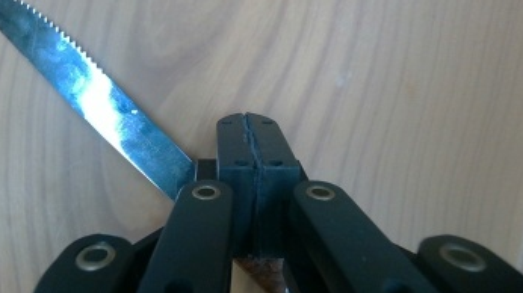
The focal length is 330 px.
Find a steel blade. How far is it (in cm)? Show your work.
Pixel: (88, 89)
Endpoints: (63, 96), (95, 65)
Size in the image = sqrt((95 - 63)^2 + (96 - 65)^2) = 45 px
True size ≈ 1.5 cm
Depth = focal length * true size / size in the image = 330 * 1.5 / 45 = 11.0 cm
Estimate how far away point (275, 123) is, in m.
0.108
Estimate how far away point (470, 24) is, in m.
0.113
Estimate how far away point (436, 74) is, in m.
0.112
